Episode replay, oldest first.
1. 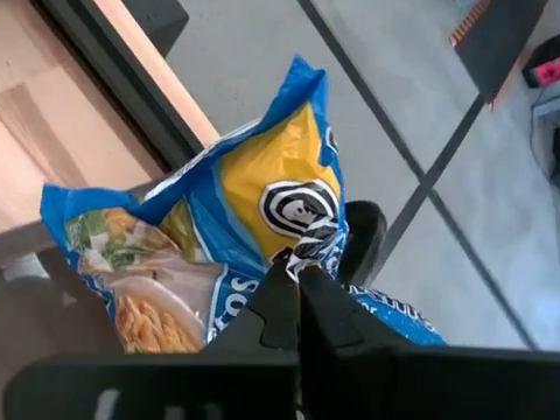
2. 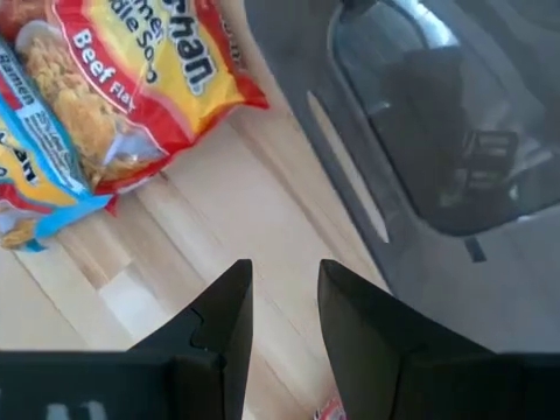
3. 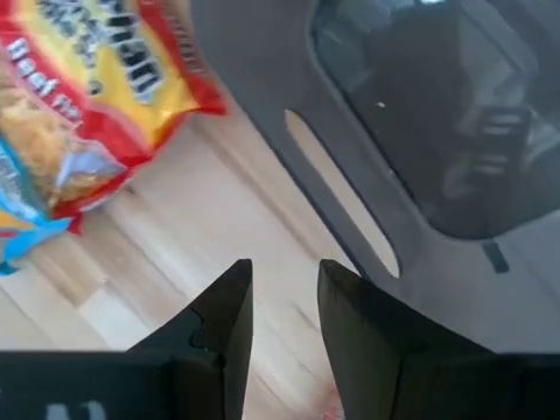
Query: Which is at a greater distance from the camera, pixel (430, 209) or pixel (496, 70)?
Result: pixel (430, 209)
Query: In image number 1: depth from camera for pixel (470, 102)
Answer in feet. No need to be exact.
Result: 7
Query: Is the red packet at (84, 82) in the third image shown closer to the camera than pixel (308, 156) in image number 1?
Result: No.
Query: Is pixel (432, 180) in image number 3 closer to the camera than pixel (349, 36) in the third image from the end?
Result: Yes.
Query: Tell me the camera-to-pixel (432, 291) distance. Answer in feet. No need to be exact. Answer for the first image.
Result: 5
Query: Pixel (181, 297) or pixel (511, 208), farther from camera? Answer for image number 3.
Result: pixel (181, 297)
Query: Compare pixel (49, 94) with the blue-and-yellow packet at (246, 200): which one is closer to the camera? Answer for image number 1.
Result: blue-and-yellow packet at (246, 200)
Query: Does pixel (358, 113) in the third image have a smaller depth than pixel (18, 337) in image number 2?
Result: Yes.
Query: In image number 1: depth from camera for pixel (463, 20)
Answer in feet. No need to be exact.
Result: 7
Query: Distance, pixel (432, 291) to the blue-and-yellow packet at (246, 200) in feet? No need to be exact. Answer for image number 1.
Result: 5
